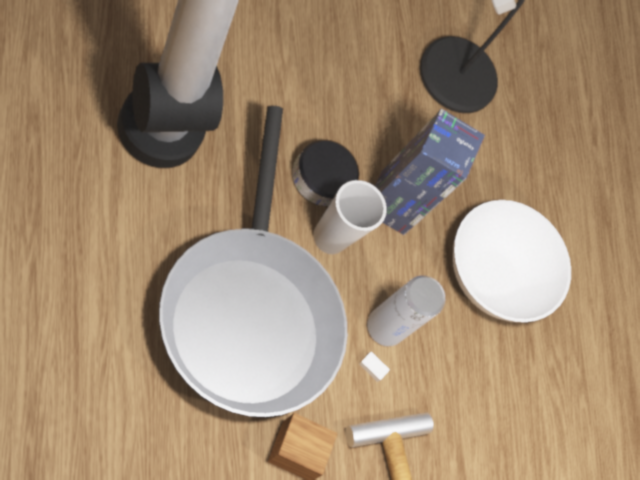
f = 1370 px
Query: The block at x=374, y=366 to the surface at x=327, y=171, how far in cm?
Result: 26 cm
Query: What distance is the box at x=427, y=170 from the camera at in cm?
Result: 170 cm
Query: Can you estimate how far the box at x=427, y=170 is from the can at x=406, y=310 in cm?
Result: 18 cm
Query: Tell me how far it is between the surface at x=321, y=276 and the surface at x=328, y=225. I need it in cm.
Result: 7 cm
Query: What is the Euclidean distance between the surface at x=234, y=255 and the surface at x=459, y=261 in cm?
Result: 31 cm
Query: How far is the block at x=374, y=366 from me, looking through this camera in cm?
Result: 175 cm
